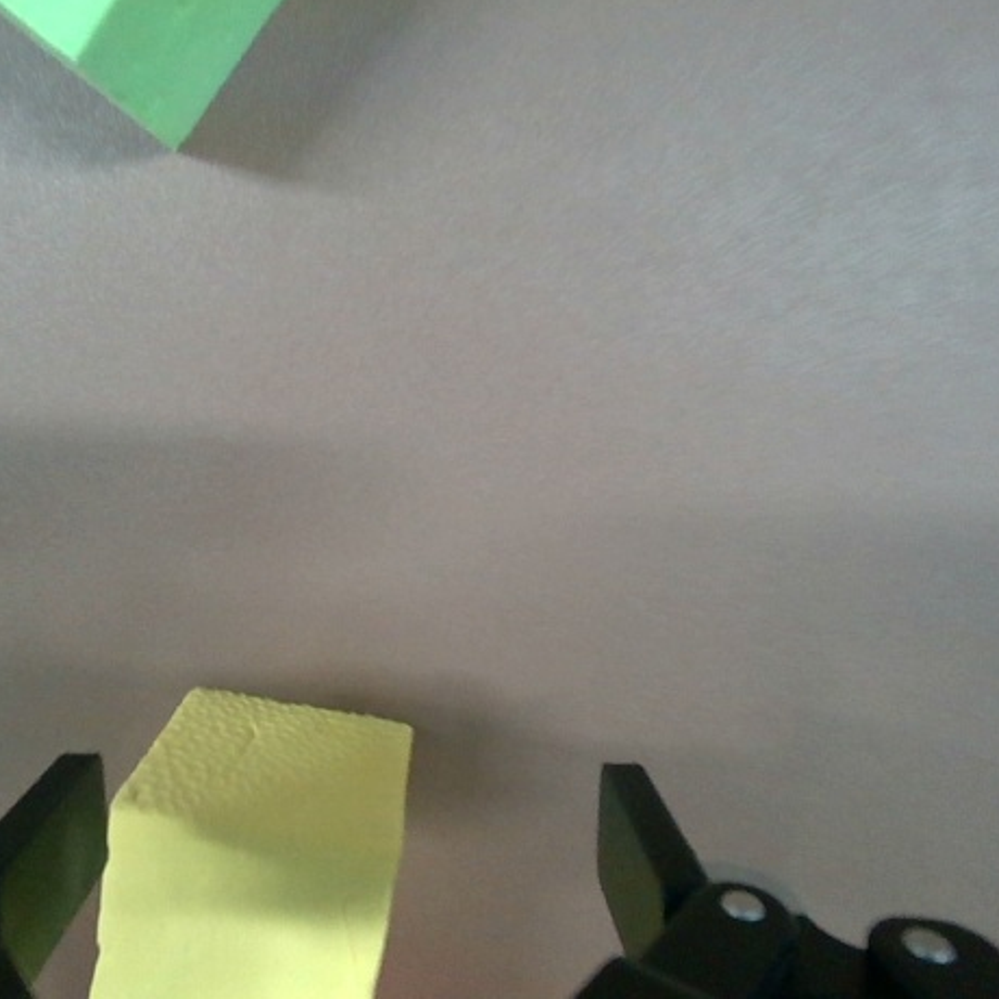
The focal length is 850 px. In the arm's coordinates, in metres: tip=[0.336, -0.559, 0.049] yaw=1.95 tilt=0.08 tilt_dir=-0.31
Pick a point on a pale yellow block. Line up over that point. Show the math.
Pale yellow block: pixel (257, 824)
Going straight down, the gripper lands at: (377, 692)
Gap right in the picture ~ -0.018 m
Gap up in the picture ~ -0.002 m
Picture right, in the arm's axes = (cos(yaw), sin(yaw)) = (cos(1.95), sin(1.95)) = (-0.370, 0.929)
Picture up, in the arm's axes = (-sin(yaw), cos(yaw)) = (-0.929, -0.370)
Move = gap right * picture right + gap up * picture up = -0.018 * (-0.370, 0.929) + (-0.002) * (-0.929, -0.370) = (0.009, -0.016) m
Goal = tip + move = (0.336, -0.559) + (0.009, -0.016) = (0.345, -0.575) m
Distance to move = sqrt(0.009**2 + (-0.016)**2) = 0.018 m
Lined up already (within 0.02 m)? 0.018 < 0.02, so yes
